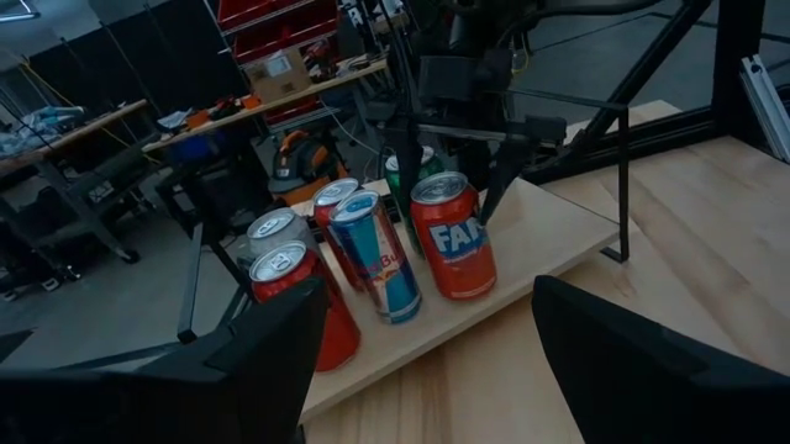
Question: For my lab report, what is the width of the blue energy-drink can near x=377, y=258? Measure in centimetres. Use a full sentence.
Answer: The real-world width of the blue energy-drink can near x=377, y=258 is close to 4.9 cm.

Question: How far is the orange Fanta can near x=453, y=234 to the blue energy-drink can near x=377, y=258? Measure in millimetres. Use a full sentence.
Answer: Measured in 3D, the distance from the orange Fanta can near x=453, y=234 to the blue energy-drink can near x=377, y=258 is 74 mm.

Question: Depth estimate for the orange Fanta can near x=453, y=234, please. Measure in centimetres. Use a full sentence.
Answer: The orange Fanta can near x=453, y=234 sits 36.2 cm from the camera.

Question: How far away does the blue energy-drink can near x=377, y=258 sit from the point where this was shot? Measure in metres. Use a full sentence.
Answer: The camera is separated from the blue energy-drink can near x=377, y=258 by 0.373 m.

